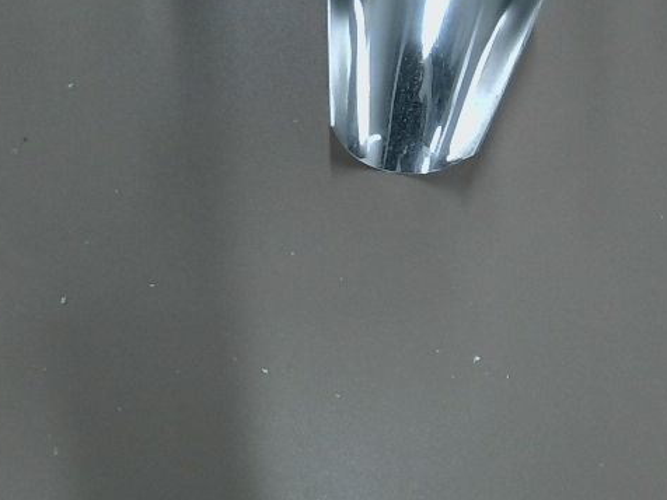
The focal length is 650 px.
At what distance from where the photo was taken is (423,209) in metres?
0.31

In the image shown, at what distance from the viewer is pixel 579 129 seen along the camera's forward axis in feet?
1.03

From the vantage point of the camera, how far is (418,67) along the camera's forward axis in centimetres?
29.1

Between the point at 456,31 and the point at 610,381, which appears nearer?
the point at 456,31

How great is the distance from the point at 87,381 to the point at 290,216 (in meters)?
0.13

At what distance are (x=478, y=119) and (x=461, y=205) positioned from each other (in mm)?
42

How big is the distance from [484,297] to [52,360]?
0.690 ft

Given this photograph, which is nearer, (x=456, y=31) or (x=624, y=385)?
(x=456, y=31)

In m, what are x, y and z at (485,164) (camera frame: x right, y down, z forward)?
(0.073, -0.041, 0.314)

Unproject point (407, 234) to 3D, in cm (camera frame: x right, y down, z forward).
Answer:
(3.5, -0.7, 31.3)

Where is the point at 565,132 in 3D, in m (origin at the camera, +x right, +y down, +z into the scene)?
(0.112, -0.057, 0.315)

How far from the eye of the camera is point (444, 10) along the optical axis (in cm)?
28.7

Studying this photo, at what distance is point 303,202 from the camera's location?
0.31m

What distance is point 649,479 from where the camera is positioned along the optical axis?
0.32 metres

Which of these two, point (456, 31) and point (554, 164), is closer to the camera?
point (456, 31)

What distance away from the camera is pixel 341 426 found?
31.4 centimetres

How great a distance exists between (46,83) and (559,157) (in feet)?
0.81

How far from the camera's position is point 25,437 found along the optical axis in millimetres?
309

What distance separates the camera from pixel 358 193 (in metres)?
0.31

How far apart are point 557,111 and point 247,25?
0.506ft

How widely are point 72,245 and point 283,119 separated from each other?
118 mm
